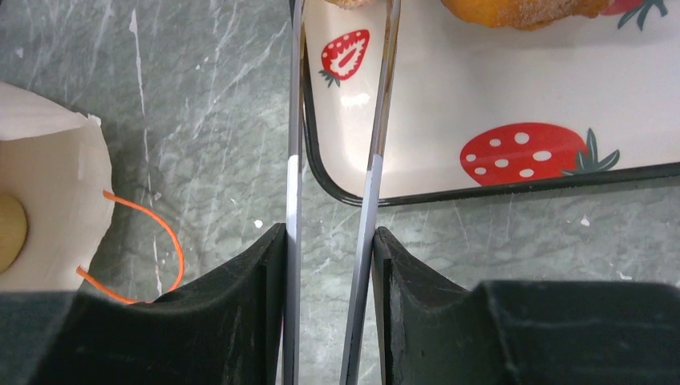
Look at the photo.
Prompt: Forward gap along the approach axis between gripper tips and the paper bag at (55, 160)?
Options: 11.2 cm | 17.9 cm | 28.7 cm
Response: 17.9 cm

Prompt: Sideways move to line up with the thin metal rod at (291, 326), please.
Response: 1.4 cm left

Prompt: Left of the end effector or right of it, where's the strawberry tray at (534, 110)?
Options: left | right
Response: right

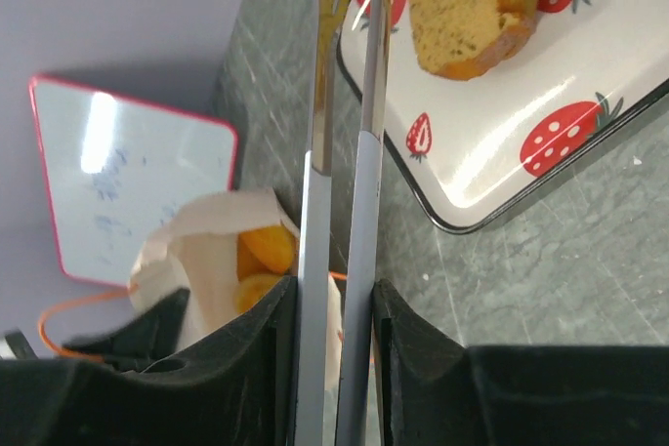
Prompt: Forward gap along the approach axis between gripper tips and the brown speckled loaf chunk?
Options: 8.1 cm | 21.3 cm | 13.1 cm
Response: 21.3 cm

Prompt: Sideways move to line up with the strawberry tray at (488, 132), please.
Options: 11.6 cm left | 11.6 cm right
Response: 11.6 cm right

Prompt: Left of the end effector or right of it, where's the brown speckled loaf chunk?
Options: left | right
Response: right

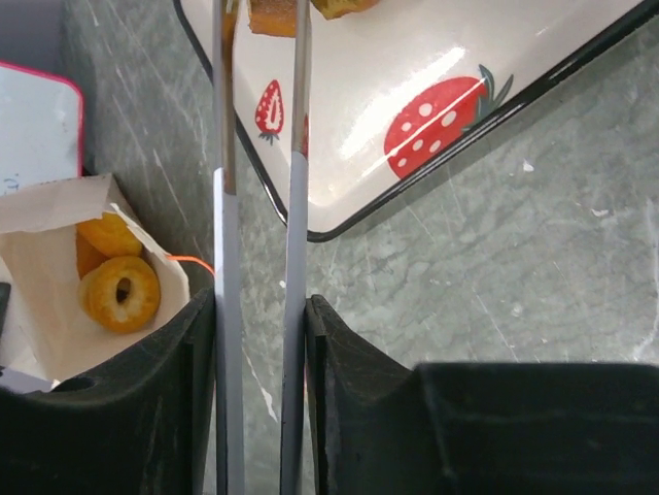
Prompt: Forward gap along the approach axis between gripper tips and the paper bag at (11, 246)?
Options: 9.0 cm | 19.6 cm
Response: 19.6 cm

Prompt: Sideways move to line up with the strawberry tray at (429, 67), please.
Options: 8.1 cm right | 8.1 cm left
Response: 8.1 cm right

Prompt: Left of the end effector or right of it, where's the paper bag?
Options: right | left
Response: left

